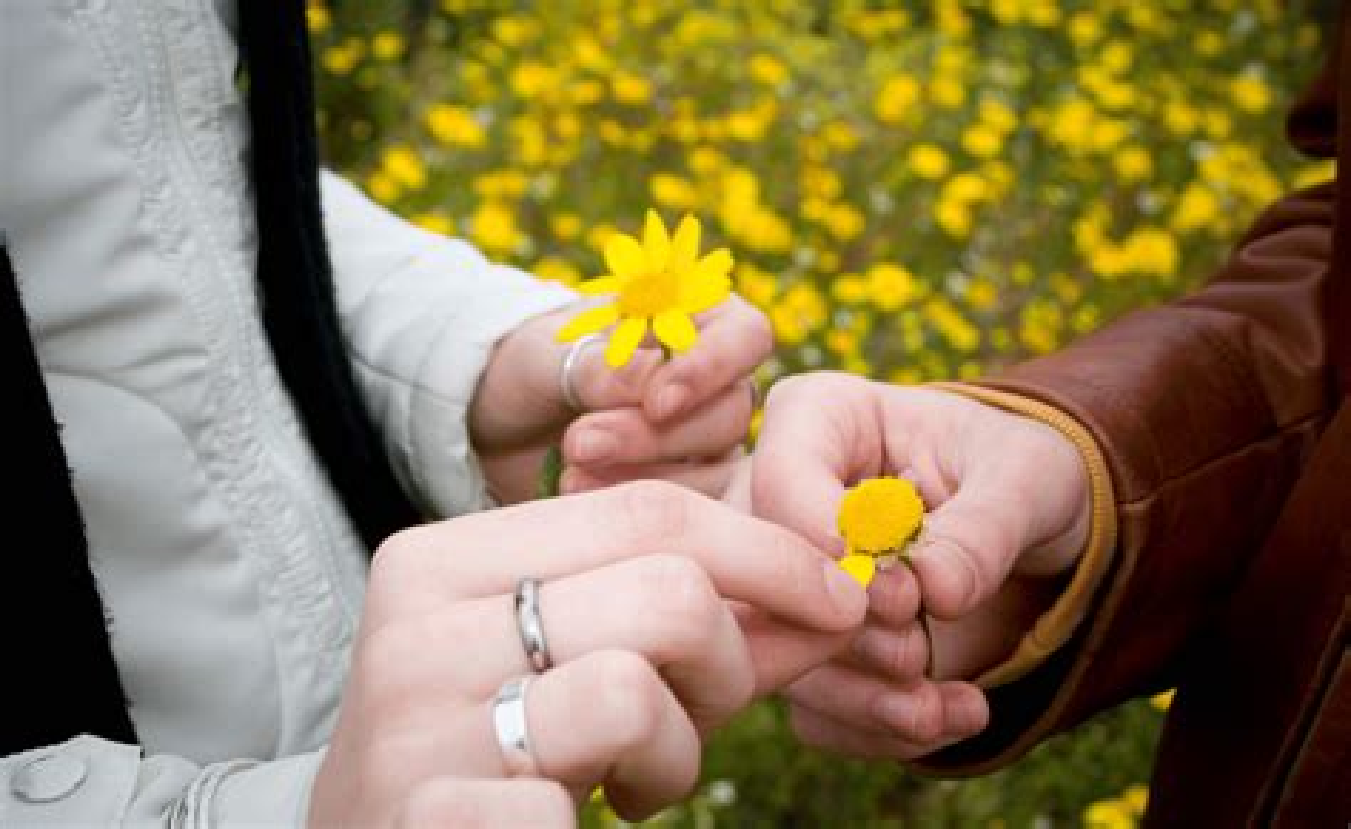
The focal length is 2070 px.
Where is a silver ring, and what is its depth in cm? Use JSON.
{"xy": [514, 727], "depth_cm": 42.4}
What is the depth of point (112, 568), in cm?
55.6
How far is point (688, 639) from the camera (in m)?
0.437
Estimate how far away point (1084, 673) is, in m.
0.595
